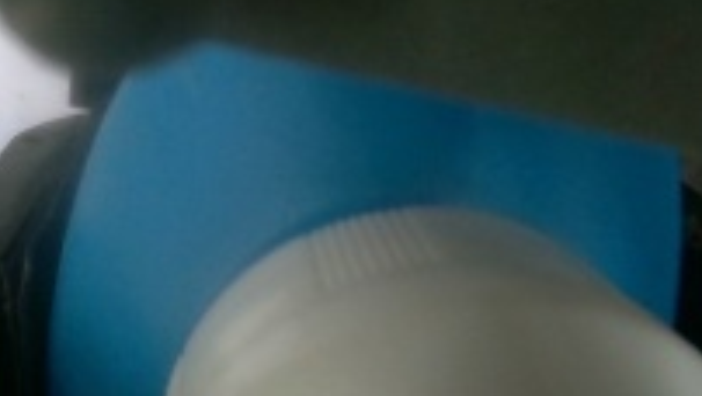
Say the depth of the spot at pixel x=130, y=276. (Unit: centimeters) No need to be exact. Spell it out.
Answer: eight centimetres
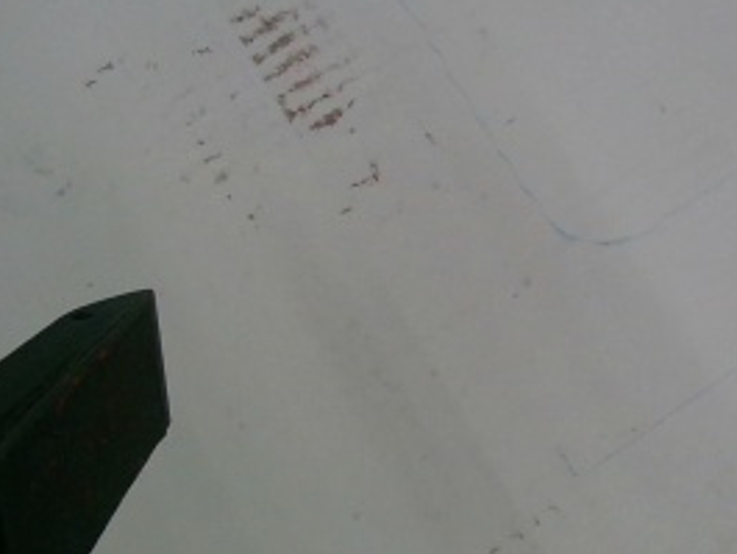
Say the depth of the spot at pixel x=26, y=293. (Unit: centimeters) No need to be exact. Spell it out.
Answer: twenty-six centimetres
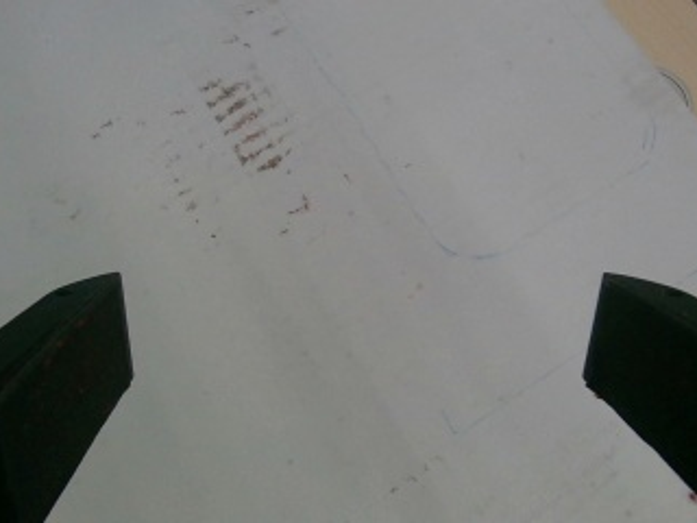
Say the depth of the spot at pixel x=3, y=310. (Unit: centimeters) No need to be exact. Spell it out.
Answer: twenty-five centimetres
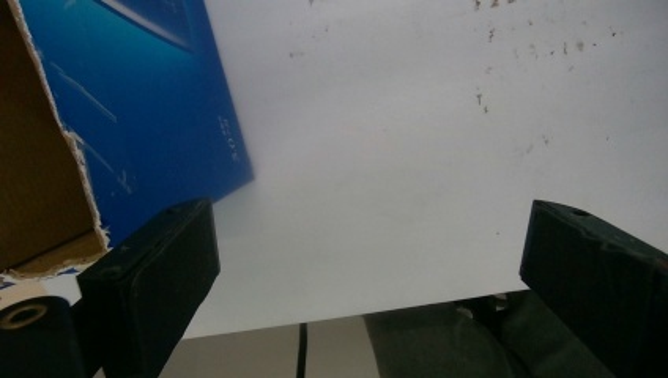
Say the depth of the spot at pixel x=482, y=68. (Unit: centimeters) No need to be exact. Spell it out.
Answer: twenty-five centimetres
